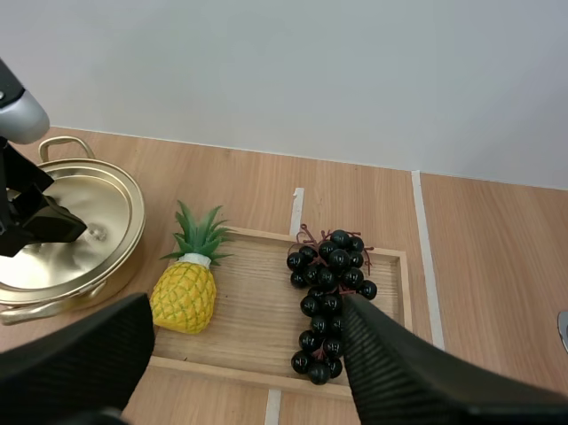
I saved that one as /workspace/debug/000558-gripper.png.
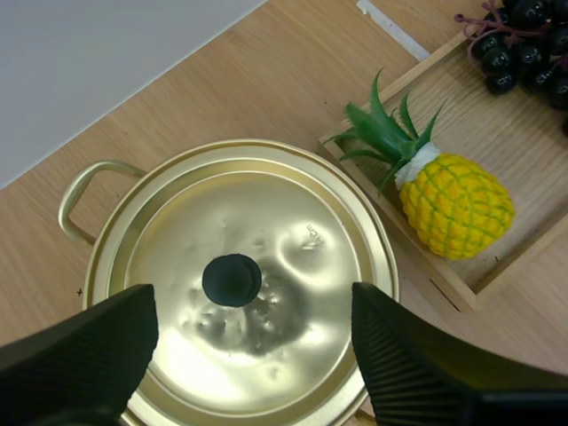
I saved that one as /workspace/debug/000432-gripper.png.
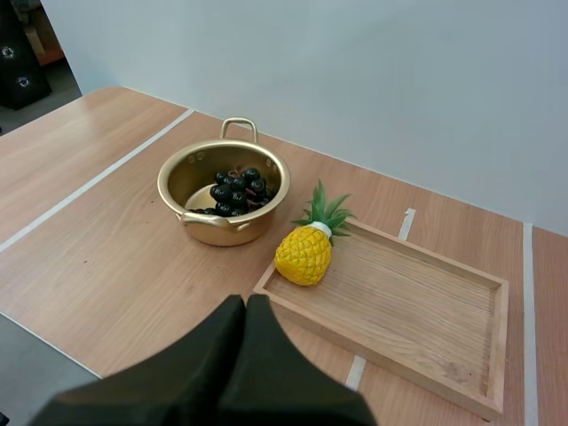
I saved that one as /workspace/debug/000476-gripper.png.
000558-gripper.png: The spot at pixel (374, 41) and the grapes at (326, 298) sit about 0.265m from each other.
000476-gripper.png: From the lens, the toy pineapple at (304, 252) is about 0.368m away.
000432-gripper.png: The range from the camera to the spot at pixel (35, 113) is 0.301m.
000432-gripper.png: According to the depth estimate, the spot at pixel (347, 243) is 0.193m from the camera.
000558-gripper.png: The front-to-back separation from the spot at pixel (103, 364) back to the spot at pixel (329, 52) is 0.279m.
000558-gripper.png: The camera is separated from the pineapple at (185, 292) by 0.309m.
